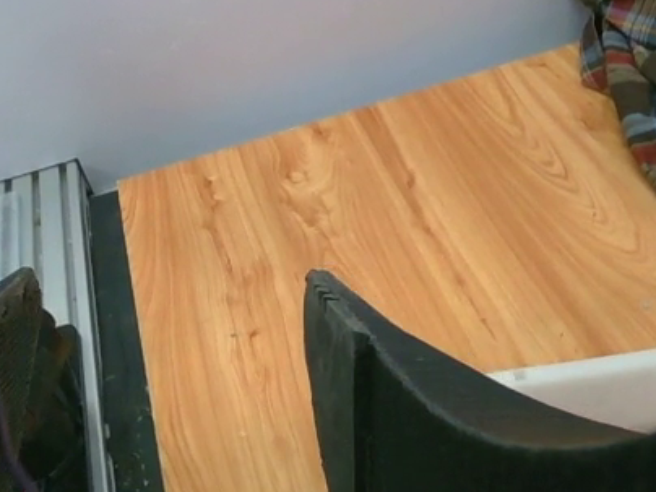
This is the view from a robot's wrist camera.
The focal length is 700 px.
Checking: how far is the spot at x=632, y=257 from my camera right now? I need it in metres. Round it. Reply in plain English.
Close to 0.56 m.
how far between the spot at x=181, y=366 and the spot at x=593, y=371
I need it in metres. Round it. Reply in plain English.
Estimated: 0.28 m.
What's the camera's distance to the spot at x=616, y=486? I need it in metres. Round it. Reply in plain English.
It's roughly 0.05 m from the lens.
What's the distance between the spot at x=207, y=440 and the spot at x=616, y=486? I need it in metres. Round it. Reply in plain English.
0.47 m
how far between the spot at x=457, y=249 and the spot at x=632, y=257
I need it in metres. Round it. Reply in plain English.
Close to 0.12 m.
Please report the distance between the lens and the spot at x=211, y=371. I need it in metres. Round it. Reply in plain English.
It's roughly 0.53 m from the lens.
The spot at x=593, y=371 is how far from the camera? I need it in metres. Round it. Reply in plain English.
It's roughly 0.42 m from the lens.
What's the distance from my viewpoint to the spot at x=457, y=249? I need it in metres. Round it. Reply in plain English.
I'd say 0.58 m.
